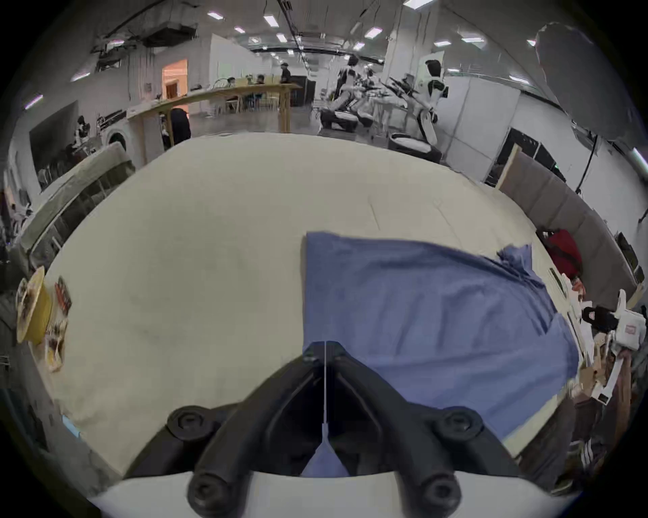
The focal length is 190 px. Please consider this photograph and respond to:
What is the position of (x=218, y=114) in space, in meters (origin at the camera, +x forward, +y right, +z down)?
(4.298, -3.352, -4.607)

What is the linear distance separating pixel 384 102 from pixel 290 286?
4107 mm

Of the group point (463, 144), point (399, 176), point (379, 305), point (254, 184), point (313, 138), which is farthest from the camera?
point (463, 144)

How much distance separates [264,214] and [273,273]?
138 millimetres

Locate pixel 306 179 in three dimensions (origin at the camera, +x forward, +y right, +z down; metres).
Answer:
(0.444, -0.044, -0.196)

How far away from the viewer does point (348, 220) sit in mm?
347

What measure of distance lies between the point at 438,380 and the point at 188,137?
3.478 meters

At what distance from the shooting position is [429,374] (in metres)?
0.151

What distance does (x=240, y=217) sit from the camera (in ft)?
1.046

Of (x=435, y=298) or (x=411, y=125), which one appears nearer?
(x=435, y=298)

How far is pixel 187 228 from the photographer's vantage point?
0.940ft

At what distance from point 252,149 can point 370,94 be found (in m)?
4.436

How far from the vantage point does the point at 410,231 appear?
0.353 m

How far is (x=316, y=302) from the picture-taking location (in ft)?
0.727

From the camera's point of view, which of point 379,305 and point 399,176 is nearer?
point 379,305

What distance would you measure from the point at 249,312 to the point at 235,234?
0.466ft

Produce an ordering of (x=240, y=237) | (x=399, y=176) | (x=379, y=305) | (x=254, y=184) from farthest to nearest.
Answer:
(x=399, y=176) > (x=254, y=184) > (x=240, y=237) > (x=379, y=305)

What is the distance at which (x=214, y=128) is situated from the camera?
3.069 m

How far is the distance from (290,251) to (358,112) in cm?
486.2

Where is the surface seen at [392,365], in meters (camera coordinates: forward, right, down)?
(0.160, 0.066, 0.102)

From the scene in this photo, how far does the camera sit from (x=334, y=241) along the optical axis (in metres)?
0.292

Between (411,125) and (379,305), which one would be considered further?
(411,125)

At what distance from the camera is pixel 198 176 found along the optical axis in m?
0.429
